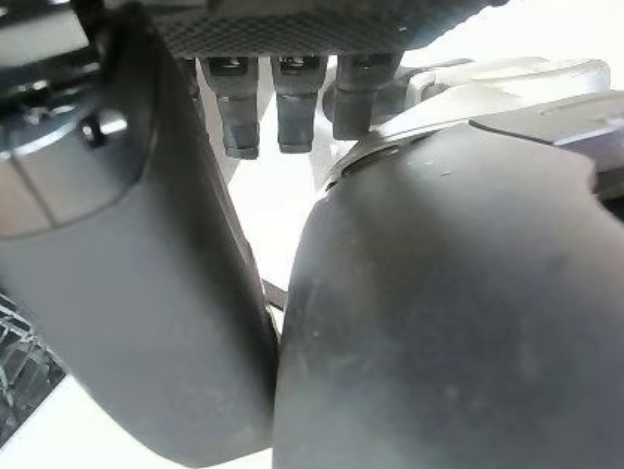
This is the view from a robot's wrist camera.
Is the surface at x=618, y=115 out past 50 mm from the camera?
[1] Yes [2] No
[1]
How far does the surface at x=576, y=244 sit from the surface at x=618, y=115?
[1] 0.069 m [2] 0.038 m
[1]
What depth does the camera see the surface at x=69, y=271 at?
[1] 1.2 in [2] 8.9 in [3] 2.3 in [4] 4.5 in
[3]
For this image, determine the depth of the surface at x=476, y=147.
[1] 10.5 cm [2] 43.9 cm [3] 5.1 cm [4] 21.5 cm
[1]
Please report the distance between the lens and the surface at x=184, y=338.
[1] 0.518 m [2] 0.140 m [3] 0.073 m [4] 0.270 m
[3]
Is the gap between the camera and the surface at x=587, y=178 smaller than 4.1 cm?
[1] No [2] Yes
[1]
